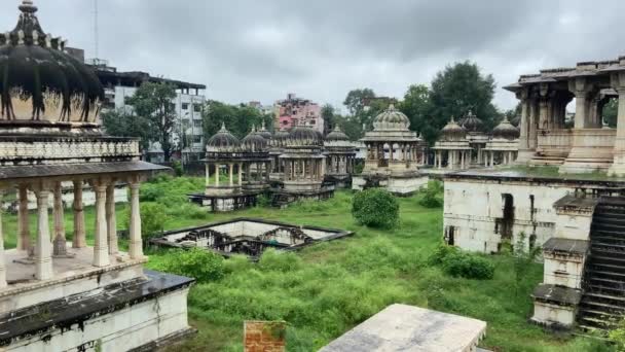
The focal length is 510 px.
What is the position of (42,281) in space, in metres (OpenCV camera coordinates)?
(-5.37, 2.10, 10.23)

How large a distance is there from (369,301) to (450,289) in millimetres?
3349

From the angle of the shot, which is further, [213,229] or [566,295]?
[213,229]

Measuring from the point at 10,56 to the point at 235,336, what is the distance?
774 cm

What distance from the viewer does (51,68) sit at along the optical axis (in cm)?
1098

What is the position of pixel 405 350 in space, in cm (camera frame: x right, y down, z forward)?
(137, 256, 754)

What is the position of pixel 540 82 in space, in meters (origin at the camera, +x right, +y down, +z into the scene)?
(9.57, -3.91, 21.59)

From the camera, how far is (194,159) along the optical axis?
6775 centimetres

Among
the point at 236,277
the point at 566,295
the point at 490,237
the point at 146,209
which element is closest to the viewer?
the point at 566,295

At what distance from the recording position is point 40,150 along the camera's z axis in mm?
10102

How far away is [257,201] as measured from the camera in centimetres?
3597

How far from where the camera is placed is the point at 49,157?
405 inches

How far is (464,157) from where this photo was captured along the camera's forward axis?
49.0m

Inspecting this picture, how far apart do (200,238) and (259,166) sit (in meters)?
17.8

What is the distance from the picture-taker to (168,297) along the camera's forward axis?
38.6ft

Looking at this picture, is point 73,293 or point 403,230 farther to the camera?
point 403,230

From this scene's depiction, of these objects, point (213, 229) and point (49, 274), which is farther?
point (213, 229)

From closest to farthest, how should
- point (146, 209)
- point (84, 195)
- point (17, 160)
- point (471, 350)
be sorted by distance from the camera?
point (471, 350), point (17, 160), point (146, 209), point (84, 195)

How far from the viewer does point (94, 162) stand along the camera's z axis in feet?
36.5

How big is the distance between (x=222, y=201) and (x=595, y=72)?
898 inches

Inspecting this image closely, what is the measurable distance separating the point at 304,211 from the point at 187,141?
126 ft

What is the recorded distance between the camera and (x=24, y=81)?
34.5 feet

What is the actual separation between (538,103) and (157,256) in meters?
17.4
